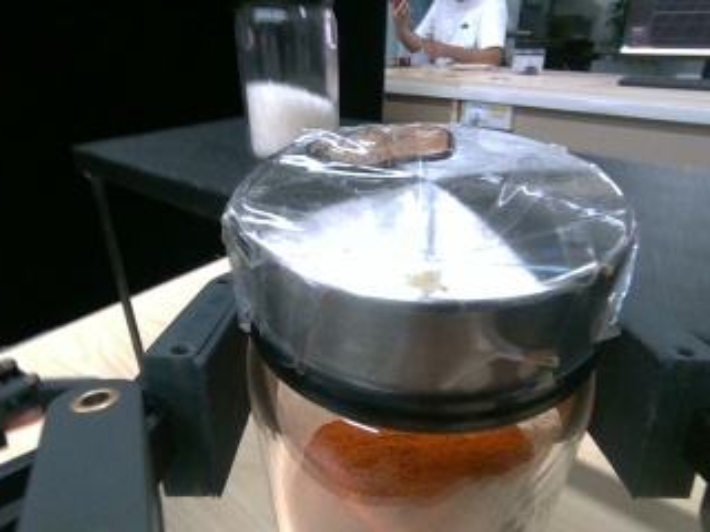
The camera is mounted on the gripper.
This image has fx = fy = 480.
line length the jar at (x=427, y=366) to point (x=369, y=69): 133.4 centimeters
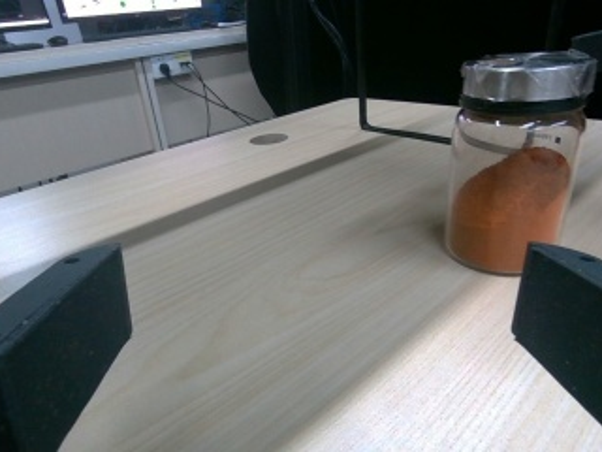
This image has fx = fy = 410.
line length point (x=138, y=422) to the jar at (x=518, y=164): 19.3 centimeters
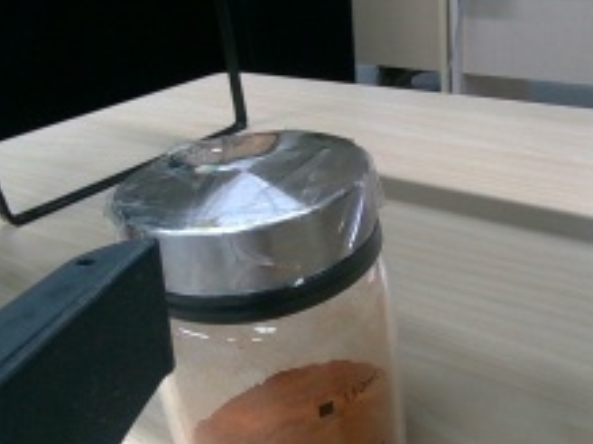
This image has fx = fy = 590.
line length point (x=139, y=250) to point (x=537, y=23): 175.2 centimeters
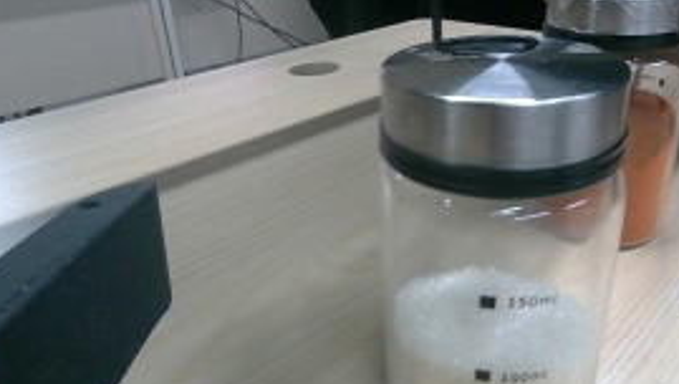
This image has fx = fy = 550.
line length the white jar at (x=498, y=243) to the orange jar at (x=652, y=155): 12.6 centimeters
